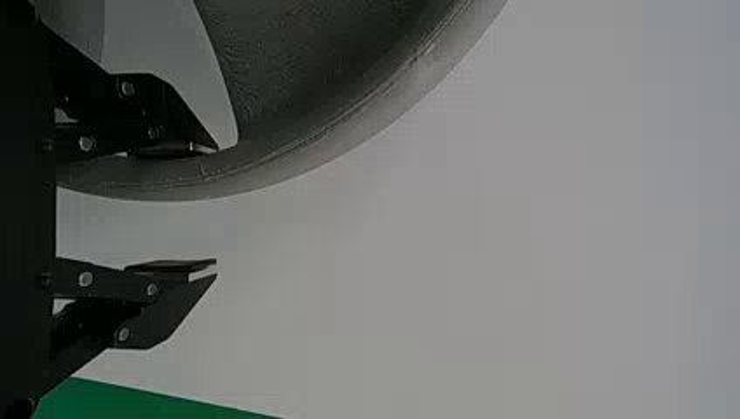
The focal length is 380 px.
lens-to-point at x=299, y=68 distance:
13.4cm
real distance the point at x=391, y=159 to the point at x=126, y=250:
18.1cm
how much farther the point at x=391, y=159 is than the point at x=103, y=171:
7.8cm
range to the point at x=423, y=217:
21.1cm
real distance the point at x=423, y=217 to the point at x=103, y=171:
14.8cm
